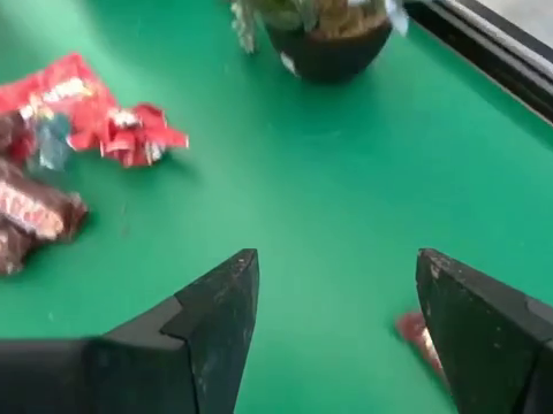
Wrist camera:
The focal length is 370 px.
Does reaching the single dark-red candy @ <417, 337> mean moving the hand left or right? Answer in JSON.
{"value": "right"}
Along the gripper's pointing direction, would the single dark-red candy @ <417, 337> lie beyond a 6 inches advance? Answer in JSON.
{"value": false}
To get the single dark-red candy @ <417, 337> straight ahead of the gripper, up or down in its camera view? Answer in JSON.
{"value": "down"}
